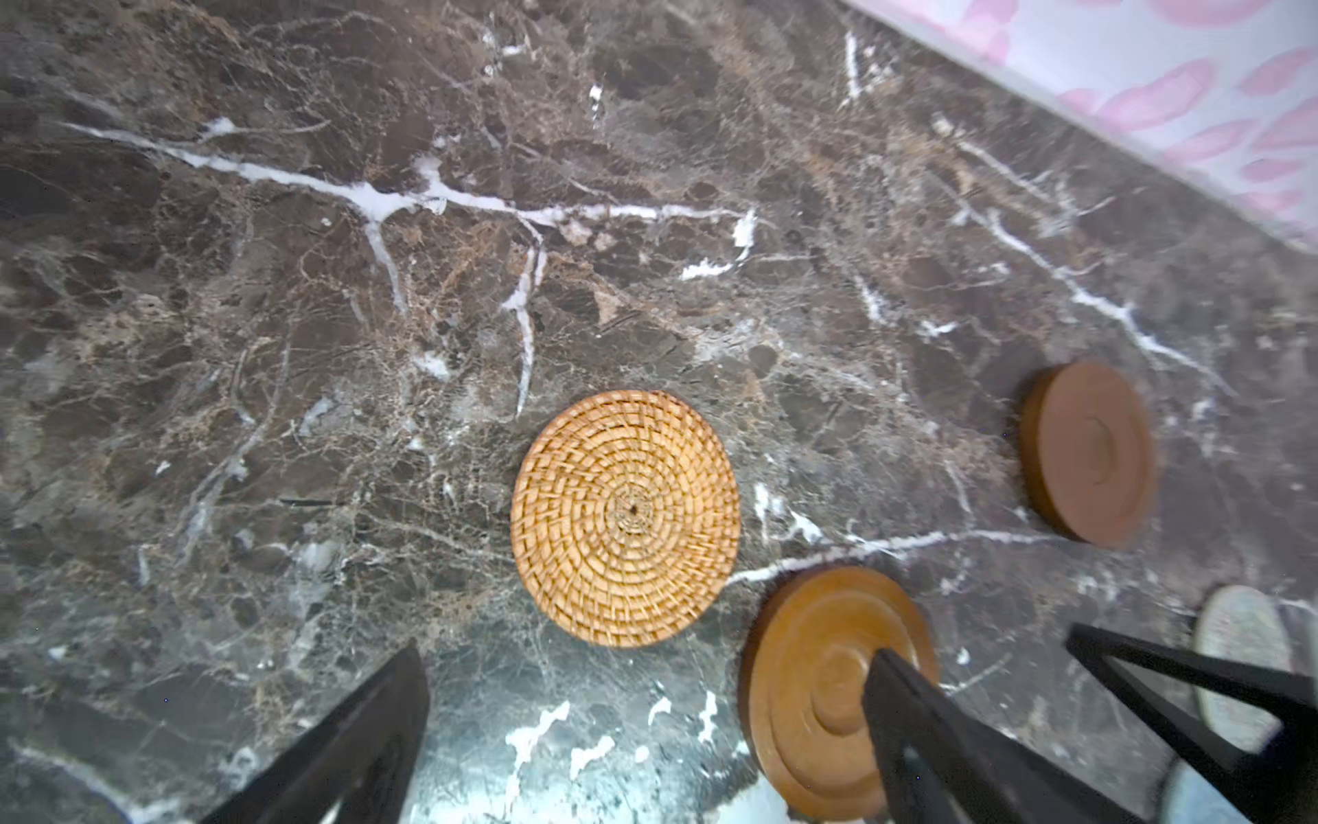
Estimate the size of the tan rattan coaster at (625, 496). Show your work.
Physical size ≈ 10.4 cm
Edges: (511, 518), (739, 518)
Size in pixels = 739 - 511 = 228 px
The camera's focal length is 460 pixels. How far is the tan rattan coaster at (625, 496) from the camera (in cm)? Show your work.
Depth = focal length × physical size / size in pixels = 460 × 10.4 / 228 = 21.0 cm
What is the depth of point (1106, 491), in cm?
29.1
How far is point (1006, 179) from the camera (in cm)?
30.5
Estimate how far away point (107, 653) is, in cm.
15.6
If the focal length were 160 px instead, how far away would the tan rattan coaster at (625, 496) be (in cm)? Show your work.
Depth = focal length × physical size / size in pixels = 160 × 10.4 / 228 = 7.3 cm
